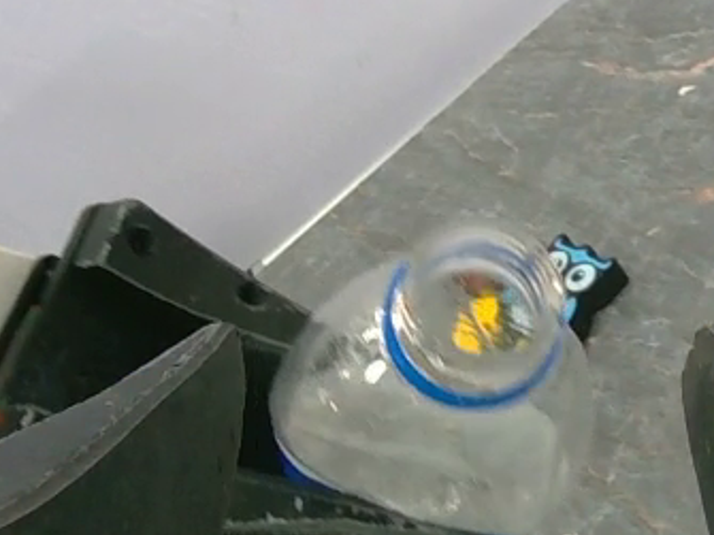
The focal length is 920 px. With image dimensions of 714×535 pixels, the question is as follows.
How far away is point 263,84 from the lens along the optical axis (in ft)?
2.407

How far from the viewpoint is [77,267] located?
243 mm

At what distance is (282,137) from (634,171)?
0.326m

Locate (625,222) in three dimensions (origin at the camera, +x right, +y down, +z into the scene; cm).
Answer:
(15.2, -2.5, 50.3)

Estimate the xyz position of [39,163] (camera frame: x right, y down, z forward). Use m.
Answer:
(-0.230, -0.078, 0.710)

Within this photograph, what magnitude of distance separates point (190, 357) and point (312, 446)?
6.7 centimetres

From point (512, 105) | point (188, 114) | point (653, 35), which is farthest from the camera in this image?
point (188, 114)

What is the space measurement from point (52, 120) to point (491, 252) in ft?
2.001

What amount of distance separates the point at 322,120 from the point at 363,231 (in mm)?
144

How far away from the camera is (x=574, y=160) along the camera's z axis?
0.565 m

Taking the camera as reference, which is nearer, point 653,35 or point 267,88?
point 653,35

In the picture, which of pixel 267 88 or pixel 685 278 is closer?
pixel 685 278

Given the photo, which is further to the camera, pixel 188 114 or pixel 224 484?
pixel 188 114

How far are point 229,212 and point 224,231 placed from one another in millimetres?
17

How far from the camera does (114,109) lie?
0.708 meters

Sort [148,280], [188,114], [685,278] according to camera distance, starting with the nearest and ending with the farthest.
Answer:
1. [148,280]
2. [685,278]
3. [188,114]

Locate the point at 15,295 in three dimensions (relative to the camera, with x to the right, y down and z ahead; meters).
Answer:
(-0.084, 0.007, 0.244)

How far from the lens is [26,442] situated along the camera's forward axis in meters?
0.101

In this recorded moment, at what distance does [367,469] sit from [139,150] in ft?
1.916

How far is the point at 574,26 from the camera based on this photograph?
0.664 m

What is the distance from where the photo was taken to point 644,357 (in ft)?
1.434

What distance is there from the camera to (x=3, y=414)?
0.227 metres

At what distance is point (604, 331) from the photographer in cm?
46.4
